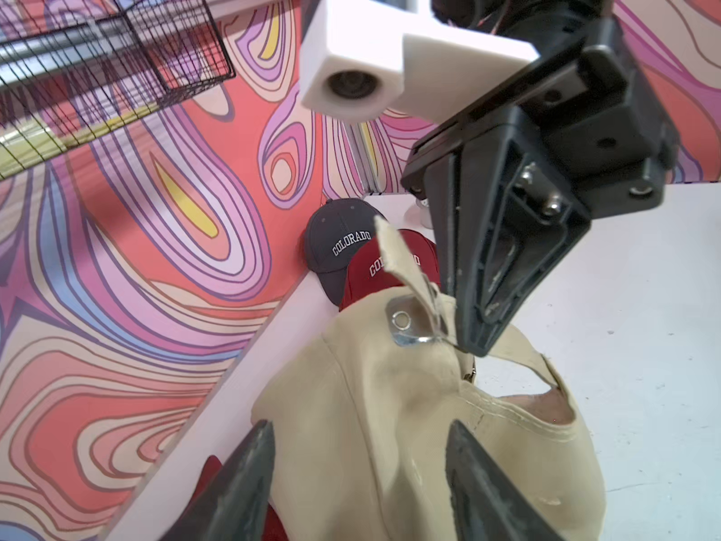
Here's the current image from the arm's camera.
Roughly how far is the point at (219,519) from the point at (497,322) in the actual scene?
approximately 4.4 inches
Tell me how far into the scene the point at (605,312) sits, measured from the camera.
approximately 15.5 inches
What's the distance to the point at (497,322) from the camera position?
approximately 5.0 inches
How far is the point at (37,382) from where the picture was taken?
approximately 14.1 inches
